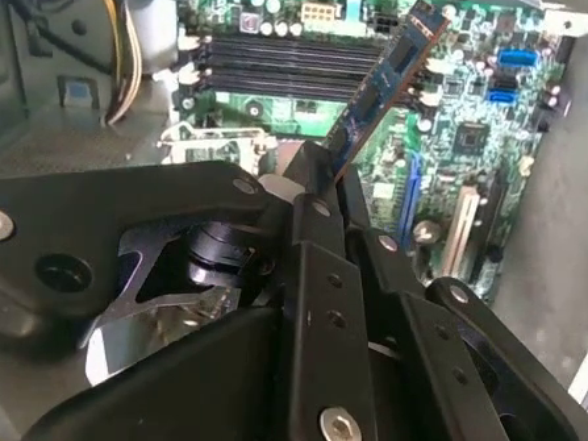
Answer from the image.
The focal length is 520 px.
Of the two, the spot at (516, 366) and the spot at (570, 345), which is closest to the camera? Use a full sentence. In the comparison between the spot at (516, 366) and the spot at (570, 345), the closer to the camera is the spot at (516, 366).
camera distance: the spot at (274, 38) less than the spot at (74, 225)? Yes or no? No
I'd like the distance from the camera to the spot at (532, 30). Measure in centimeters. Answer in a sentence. The distance from the camera to the spot at (532, 30) comes out to 30.8 cm.
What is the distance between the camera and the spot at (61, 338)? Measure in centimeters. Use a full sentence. The estimated depth of the spot at (61, 338) from the camera is 6.8 cm.
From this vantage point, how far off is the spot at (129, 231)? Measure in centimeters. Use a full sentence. The spot at (129, 231) has a depth from the camera of 8.5 cm.
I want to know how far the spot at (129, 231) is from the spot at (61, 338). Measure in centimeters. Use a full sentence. Going straight from the spot at (129, 231) to the spot at (61, 338) covers 2.2 cm.
